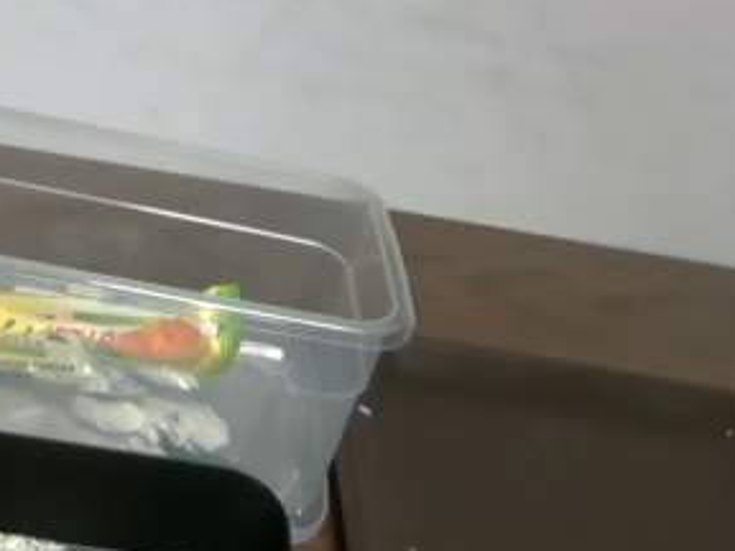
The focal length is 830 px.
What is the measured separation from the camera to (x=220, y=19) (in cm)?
55.7

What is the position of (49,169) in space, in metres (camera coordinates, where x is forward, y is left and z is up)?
(0.367, 0.145, 0.048)

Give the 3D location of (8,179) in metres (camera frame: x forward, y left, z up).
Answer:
(0.366, 0.165, 0.044)

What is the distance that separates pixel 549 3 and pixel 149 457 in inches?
17.81

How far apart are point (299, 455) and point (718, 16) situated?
1.595ft

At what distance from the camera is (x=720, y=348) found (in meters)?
0.600

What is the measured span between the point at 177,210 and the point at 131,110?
222 mm

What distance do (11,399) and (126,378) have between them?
0.043 m

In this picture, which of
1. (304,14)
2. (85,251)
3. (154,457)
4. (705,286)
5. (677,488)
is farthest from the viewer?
(705,286)

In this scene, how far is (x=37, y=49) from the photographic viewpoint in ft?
1.772

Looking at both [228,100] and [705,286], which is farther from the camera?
[705,286]

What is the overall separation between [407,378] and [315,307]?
7.8 centimetres

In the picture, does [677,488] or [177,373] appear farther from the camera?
[677,488]

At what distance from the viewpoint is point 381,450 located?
38.9cm

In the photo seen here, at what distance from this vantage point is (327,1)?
1.860ft

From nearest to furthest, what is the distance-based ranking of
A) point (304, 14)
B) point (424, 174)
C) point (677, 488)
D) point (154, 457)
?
1. point (154, 457)
2. point (677, 488)
3. point (304, 14)
4. point (424, 174)

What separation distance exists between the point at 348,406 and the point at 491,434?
148mm

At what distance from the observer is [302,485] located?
32.3 cm

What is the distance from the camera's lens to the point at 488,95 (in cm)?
62.3

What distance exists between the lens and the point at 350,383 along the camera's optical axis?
29.0cm

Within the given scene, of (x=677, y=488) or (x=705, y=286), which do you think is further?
(x=705, y=286)

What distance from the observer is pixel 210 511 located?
11.30 inches

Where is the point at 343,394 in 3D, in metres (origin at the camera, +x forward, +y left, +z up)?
(0.293, 0.009, -0.042)
